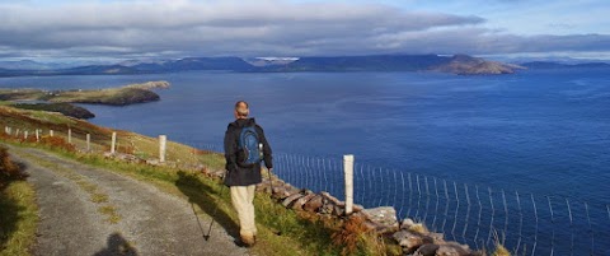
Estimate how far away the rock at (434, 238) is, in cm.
1053.1
